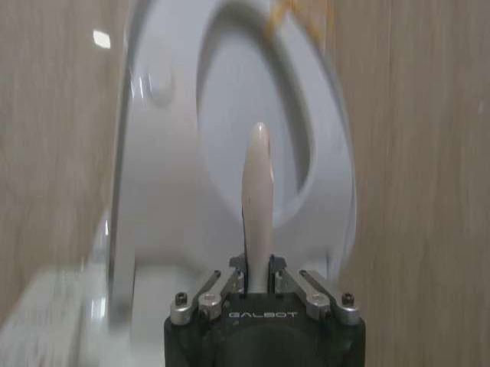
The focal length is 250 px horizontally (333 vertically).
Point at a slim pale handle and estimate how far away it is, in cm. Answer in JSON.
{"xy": [257, 207], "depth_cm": 15.7}
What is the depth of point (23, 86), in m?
0.485
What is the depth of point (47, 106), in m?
0.495
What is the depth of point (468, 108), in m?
0.556
